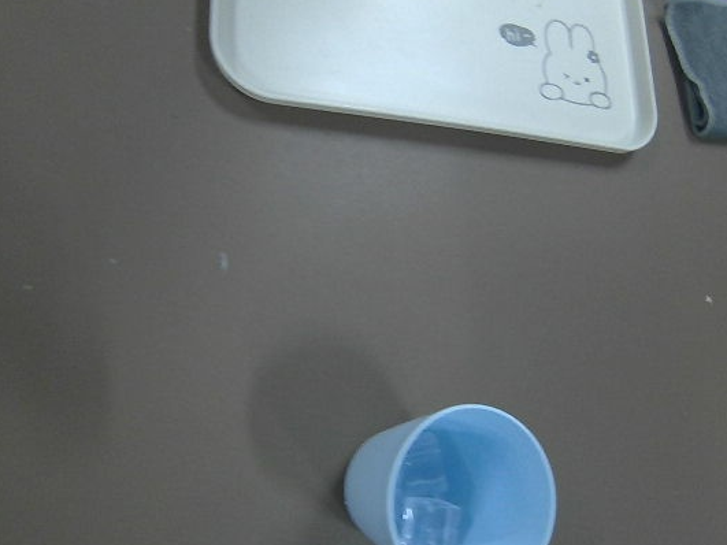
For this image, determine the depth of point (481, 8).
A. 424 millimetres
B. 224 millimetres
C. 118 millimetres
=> A.
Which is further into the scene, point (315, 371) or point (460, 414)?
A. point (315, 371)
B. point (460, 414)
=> A.
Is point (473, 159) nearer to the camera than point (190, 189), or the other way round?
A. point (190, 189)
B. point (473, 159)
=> A.
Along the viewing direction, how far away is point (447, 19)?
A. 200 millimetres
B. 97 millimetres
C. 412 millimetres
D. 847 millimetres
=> C.
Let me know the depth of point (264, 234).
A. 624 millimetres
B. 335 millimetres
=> B.
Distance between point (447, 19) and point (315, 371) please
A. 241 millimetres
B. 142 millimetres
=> A.
